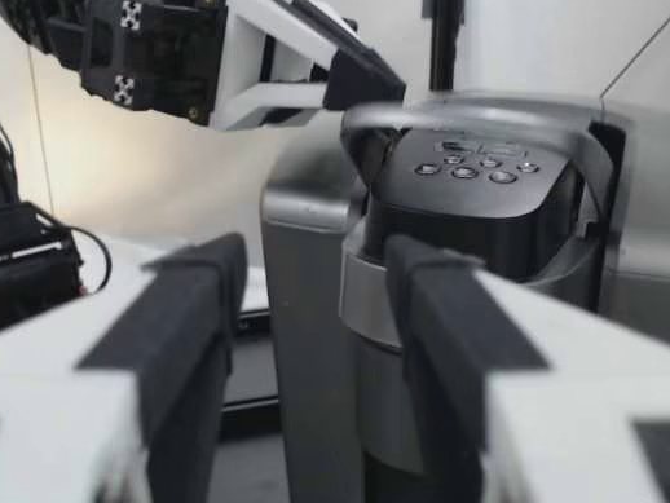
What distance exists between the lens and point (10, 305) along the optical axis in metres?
0.587

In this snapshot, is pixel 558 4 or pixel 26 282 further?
pixel 558 4

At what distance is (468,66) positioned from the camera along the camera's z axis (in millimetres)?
802

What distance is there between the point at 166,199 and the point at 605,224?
635 millimetres

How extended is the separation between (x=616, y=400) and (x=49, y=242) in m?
0.587

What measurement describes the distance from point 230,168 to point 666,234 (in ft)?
1.926

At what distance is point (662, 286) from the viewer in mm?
376

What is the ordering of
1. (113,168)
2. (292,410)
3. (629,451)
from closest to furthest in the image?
(629,451) → (292,410) → (113,168)

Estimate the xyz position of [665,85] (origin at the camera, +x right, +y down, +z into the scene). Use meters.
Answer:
(0.284, -0.143, 0.715)

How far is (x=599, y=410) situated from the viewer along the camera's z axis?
0.065 metres

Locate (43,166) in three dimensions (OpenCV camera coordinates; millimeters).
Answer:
(-330, -97, 926)

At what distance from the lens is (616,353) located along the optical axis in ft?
0.246

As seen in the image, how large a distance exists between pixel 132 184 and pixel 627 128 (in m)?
0.622

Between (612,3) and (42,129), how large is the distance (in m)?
0.602

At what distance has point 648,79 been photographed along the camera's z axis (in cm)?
72.3

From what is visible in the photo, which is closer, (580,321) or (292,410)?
(580,321)

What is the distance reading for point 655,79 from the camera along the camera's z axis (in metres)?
0.719

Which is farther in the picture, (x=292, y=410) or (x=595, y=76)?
(x=595, y=76)

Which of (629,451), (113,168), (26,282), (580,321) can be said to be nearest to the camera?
(629,451)

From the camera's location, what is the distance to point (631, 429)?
63 millimetres

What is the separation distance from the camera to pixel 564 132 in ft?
1.070

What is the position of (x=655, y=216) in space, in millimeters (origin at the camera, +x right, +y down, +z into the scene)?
(148, -16, 383)

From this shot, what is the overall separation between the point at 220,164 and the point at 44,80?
0.210m
